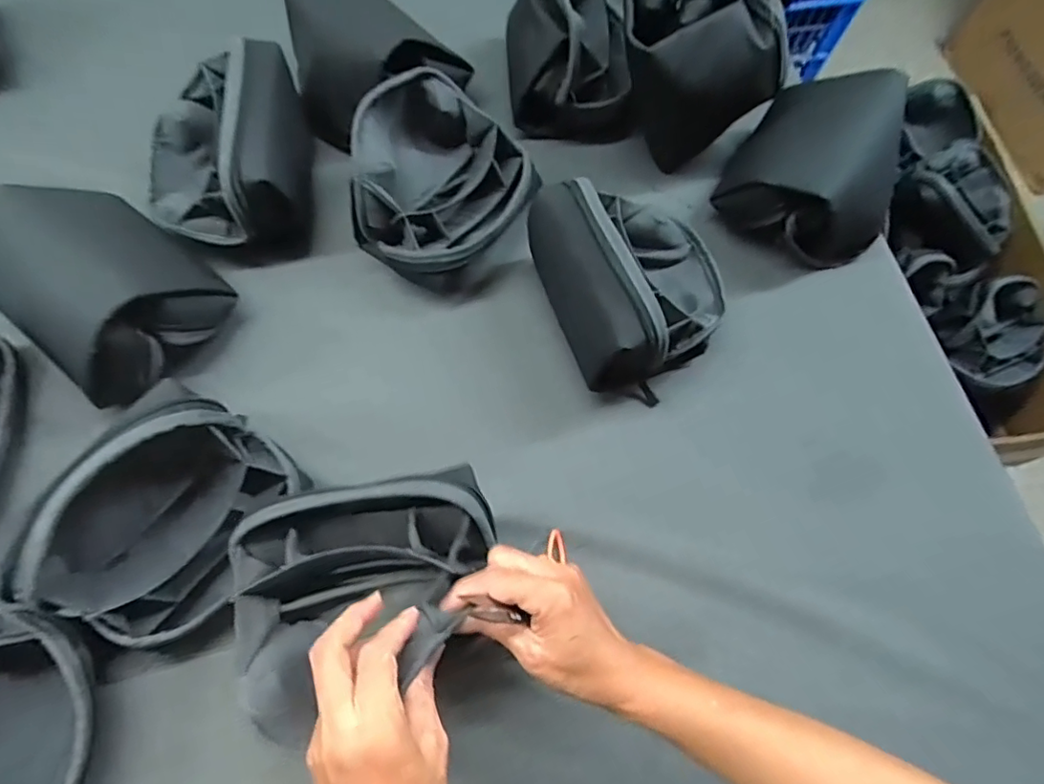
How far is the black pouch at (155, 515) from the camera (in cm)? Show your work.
Endpoints: (218, 402), (62, 618)
Physical size ≈ 18.2 cm
Size in pixels = √((218 - 62)² + (618 - 402)²) = 266 px
Focal length ≈ 560 px
Depth = focal length × physical size / size in pixels = 560 × 18.2 / 266 = 38.3 cm
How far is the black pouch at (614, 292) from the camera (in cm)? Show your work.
Endpoints: (587, 179), (589, 388)
Physical size ≈ 17.7 cm
Size in pixels = √((589 - 587)² + (388 - 179)²) = 209 px
Depth = focal length × physical size / size in pixels = 560 × 17.7 / 209 = 47.4 cm
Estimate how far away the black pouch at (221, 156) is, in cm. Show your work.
Endpoints: (241, 39), (241, 246)
Physical size ≈ 19.0 cm
Size in pixels = 246 - 39 = 207 px
Depth = focal length × physical size / size in pixels = 560 × 19.0 / 207 = 51.4 cm
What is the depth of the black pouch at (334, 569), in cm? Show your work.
Endpoints: (471, 467), (240, 699)
Physical size ≈ 21.1 cm
Size in pixels = √((471 - 240)² + (699 - 467)²) = 327 px
Depth = focal length × physical size / size in pixels = 560 × 21.1 / 327 = 36.1 cm
